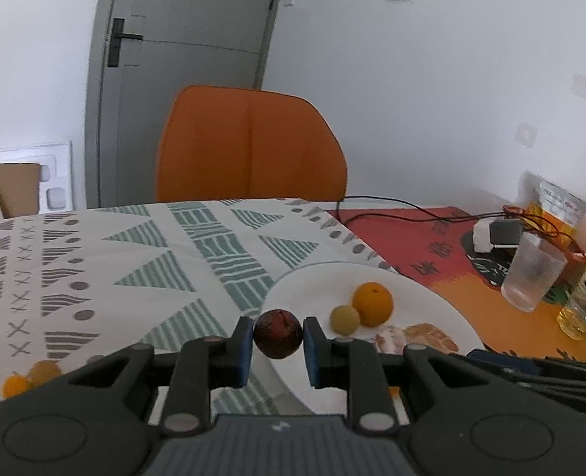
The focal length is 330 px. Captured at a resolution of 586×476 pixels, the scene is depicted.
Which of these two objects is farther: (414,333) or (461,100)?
(461,100)

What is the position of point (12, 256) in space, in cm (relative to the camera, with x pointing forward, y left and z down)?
(27.2, 31.1, 1.8)

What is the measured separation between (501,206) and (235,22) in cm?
144.3

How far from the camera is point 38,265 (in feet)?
0.90

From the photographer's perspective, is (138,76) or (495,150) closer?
(495,150)

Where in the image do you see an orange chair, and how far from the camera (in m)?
(249, 147), 0.767 m

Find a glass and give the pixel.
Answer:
[532,271]

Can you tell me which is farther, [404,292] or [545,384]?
[404,292]

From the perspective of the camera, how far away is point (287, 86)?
1.45 metres

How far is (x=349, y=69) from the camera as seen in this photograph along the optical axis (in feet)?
3.63

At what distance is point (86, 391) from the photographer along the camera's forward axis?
0.196 feet

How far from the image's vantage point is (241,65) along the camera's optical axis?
1530mm

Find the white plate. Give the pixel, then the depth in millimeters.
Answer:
[305,278], 308 millimeters

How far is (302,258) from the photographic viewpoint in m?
0.40

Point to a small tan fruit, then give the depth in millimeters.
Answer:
(344,320), 285 millimeters

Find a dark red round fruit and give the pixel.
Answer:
(277, 333)

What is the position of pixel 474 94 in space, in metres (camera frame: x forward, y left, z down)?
(0.728, -0.484, -0.381)

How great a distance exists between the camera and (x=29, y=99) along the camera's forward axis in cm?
104.2

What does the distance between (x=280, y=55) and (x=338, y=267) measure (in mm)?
1474

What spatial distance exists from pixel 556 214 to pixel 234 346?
756 millimetres

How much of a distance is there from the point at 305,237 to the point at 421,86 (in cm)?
71.9

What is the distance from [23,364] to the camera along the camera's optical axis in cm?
17.5
